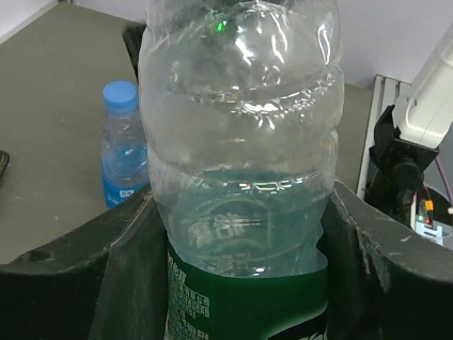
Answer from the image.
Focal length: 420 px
> Which side of the fingers is the green label on, and how far over, in centimetres? Tell me briefly.
0.2 cm left, more or less.
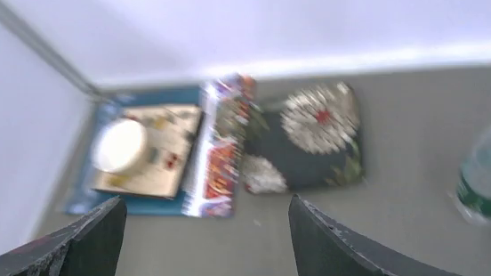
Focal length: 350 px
> Which side of the fingers is the bottle at <478, 198> on, and how far over, in centimetres? Tell me briefly.
29.1 cm right, more or less.
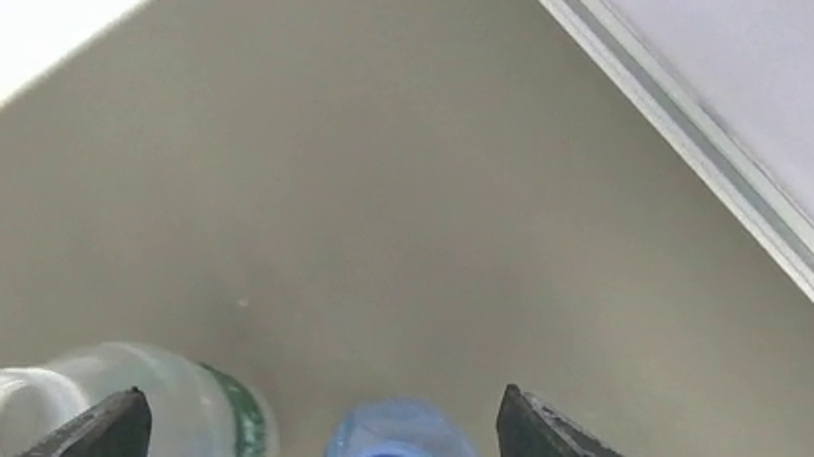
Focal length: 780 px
> Which side of the fingers is the bottle at <213, 428> on, and how far over, in centimetres? Tell me briefly.
4.1 cm left, more or less.
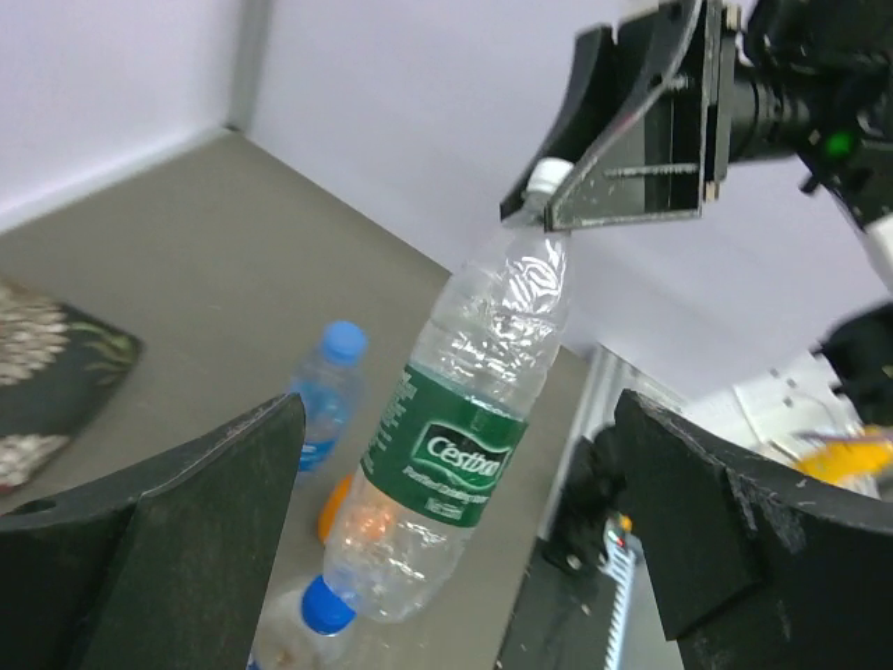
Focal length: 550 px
> Which side of the fingers is the green label on, and how far over, in centimetres? Tell me briefly.
0.8 cm left, more or less.
